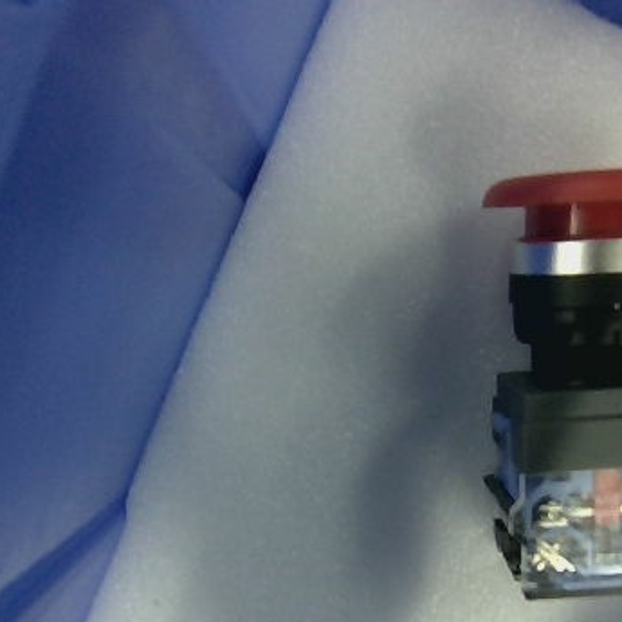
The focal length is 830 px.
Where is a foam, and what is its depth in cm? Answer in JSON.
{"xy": [307, 541], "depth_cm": 19.5}
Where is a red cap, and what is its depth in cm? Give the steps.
Location: (579, 206)
Endpoints: (590, 172), (594, 237)
Apparent size = √((594 - 590)² + (237 - 172)²) = 65 px
True size ≈ 1.2 cm
Depth = focal length · true size / apparent size = 830 · 1.2 / 65 = 15.3 cm
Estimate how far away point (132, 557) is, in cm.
19.6
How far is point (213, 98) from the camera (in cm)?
12.7
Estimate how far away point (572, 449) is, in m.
0.158
